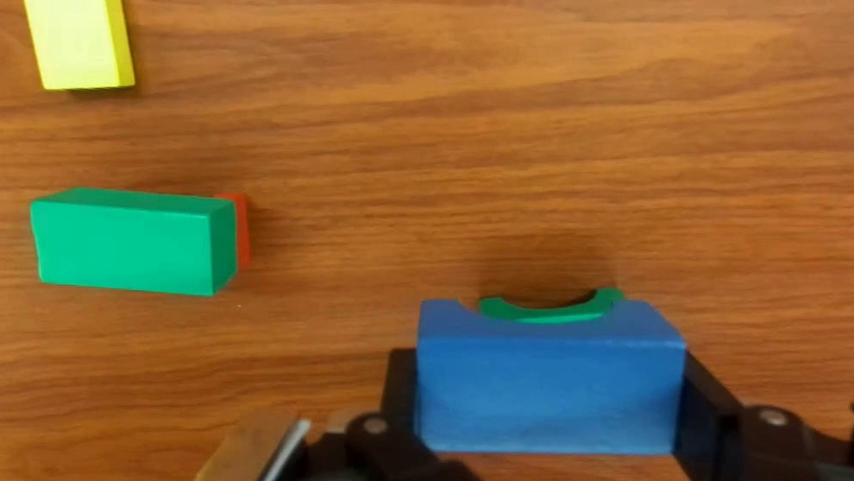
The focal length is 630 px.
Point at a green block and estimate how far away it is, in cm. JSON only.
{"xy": [121, 240], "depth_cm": 21.8}
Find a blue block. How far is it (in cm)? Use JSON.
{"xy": [531, 387], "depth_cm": 14.7}
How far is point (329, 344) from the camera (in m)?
0.299
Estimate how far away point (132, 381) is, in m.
0.308
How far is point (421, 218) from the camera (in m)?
0.276
